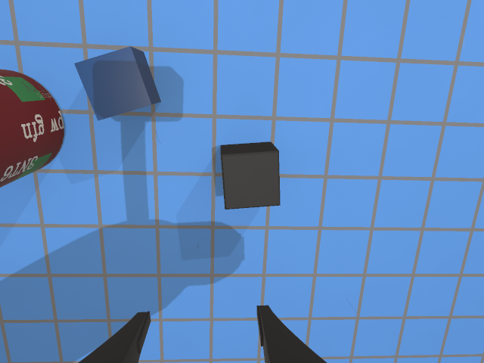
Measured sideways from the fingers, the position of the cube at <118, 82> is 4.8 cm left.
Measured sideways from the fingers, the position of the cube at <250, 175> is 2.6 cm right.
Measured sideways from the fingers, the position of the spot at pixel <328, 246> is 9.0 cm right.
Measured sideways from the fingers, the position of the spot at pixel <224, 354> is 0.8 cm right.
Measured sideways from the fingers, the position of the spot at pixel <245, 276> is 2.5 cm right.
